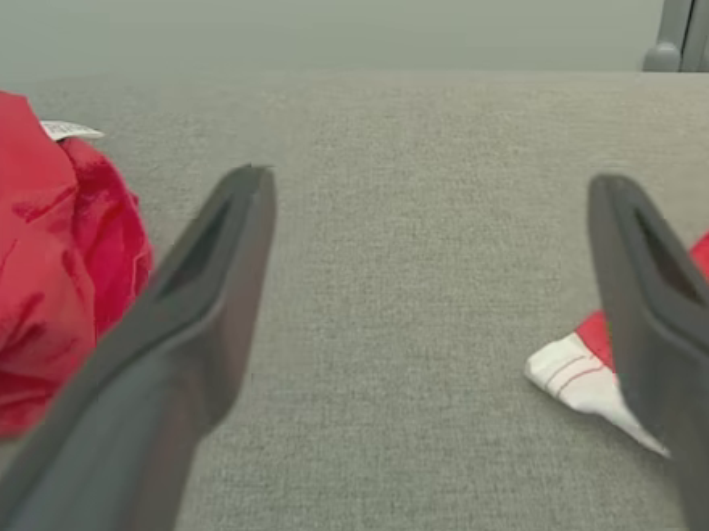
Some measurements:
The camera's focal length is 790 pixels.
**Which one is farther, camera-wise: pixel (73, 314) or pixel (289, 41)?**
Pixel (289, 41).

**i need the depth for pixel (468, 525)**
Roughly 0.250 m.

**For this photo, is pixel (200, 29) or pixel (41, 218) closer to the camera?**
Pixel (41, 218).

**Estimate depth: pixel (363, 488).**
Roughly 0.260 m.

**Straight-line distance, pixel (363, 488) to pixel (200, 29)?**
Roughly 0.677 m.

